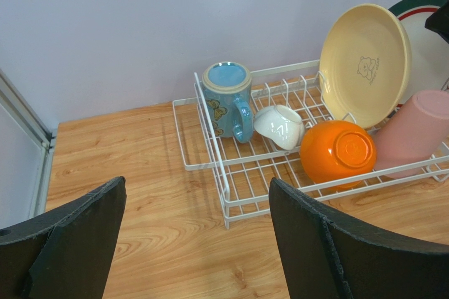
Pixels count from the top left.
In the image, which direction should the blue mug be nudged to increase its distance from the pink tumbler, left or right? left
Would turning the camera right swing it toward or away from the orange bowl at (337,148)? toward
If this image were displayed mirrored, would the pink tumbler show up on the left or right half? left
Would the orange bowl at (337,148) get closer to the centre if the camera's view shifted left? no
